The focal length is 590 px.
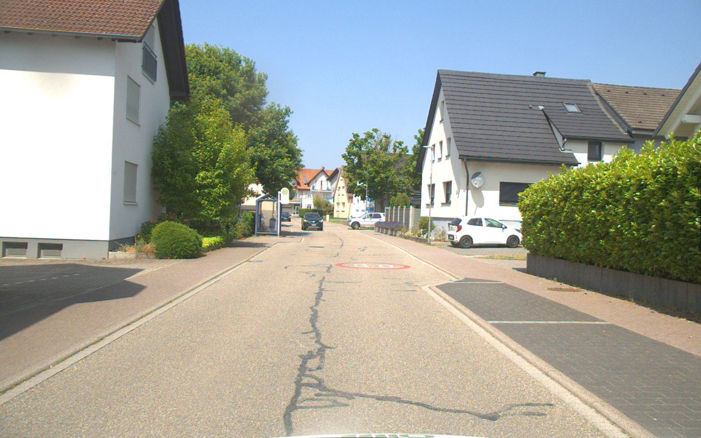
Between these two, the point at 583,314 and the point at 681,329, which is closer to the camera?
the point at 681,329

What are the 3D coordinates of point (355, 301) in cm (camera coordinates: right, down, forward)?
(-2, 148, 1063)

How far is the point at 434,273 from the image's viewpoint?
16.3 meters

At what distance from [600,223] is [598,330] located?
181 inches

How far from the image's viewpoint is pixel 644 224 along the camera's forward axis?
10622mm

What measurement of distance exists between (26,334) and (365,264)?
1266 centimetres

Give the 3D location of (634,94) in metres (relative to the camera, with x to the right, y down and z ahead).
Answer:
(17.13, -7.11, 36.29)

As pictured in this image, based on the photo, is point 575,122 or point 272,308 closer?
point 272,308

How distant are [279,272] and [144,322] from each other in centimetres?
748

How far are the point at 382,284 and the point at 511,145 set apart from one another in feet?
67.3

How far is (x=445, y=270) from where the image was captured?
17343 millimetres

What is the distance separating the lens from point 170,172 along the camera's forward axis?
75.8 feet

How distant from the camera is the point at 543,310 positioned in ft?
31.6

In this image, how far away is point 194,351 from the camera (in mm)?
6652

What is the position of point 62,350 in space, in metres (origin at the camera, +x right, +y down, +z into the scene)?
(-3.23, 1.42, 6.49)

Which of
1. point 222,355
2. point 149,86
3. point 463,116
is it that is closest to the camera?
point 222,355

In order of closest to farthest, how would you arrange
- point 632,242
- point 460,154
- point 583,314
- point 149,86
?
1. point 583,314
2. point 632,242
3. point 149,86
4. point 460,154

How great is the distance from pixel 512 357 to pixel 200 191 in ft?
61.4

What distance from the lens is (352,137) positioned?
67.6m

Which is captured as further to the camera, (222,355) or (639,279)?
(639,279)

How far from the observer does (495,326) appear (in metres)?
8.32

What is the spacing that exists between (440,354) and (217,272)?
972cm

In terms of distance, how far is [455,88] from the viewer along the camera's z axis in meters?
34.5
